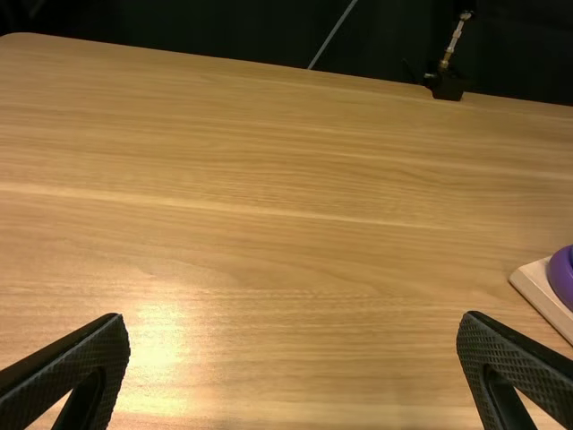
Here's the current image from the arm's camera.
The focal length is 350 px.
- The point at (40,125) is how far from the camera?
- In camera coordinates, the point at (40,125) has a depth of 14.2 inches.
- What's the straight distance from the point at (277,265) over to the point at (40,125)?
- The vector from the point at (277,265) to the point at (40,125) has a length of 11.7 inches.
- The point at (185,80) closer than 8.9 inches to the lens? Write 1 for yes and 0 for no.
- 0
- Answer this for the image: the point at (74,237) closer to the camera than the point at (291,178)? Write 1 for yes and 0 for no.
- 1
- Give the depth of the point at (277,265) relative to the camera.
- The point at (277,265) is at a depth of 10.6 inches.
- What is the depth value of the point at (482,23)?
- By my estimate, the point at (482,23) is 24.7 inches from the camera.
